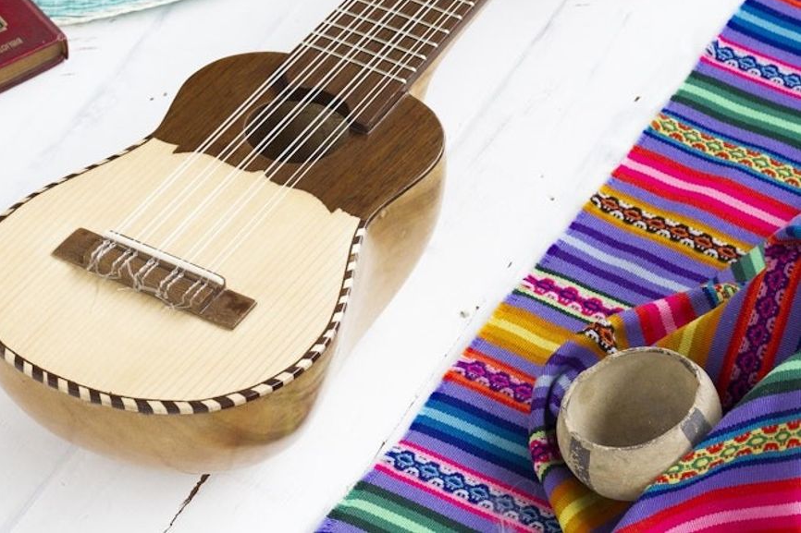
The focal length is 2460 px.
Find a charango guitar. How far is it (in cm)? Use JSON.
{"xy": [311, 150], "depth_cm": 140.2}
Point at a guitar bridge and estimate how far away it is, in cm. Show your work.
Position in the image: (156, 274)
Edges: (66, 239), (249, 311)
Apparent size = √((249 − 66)² + (311 − 239)²) = 197 px
Physical size ≈ 10.4 cm
Depth = focal length × physical size / apparent size = 2460 × 10.4 / 197 = 129.9 cm
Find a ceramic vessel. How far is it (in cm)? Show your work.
Position in the image: (634, 419)
Edges: (569, 466), (702, 369)
Apparent size = √((702 − 569)² + (466 − 369)²) = 165 px
Physical size ≈ 8.8 cm
Depth = focal length × physical size / apparent size = 2460 × 8.8 / 165 = 131.2 cm
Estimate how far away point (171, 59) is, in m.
1.586
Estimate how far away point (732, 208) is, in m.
1.498
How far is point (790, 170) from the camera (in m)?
1.524
